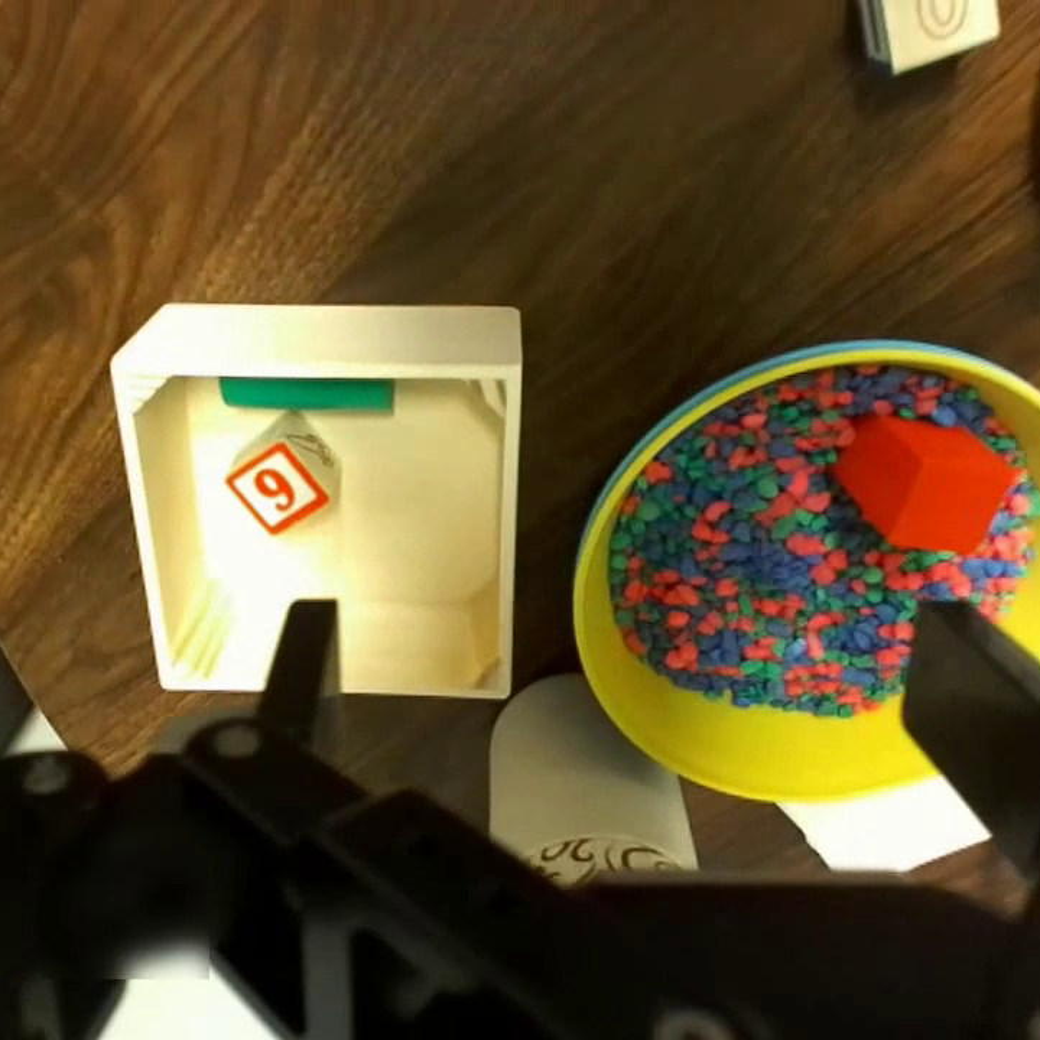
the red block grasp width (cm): 4.6
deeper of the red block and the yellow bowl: yellow bowl
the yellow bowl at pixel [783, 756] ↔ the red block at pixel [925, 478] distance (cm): 13.9
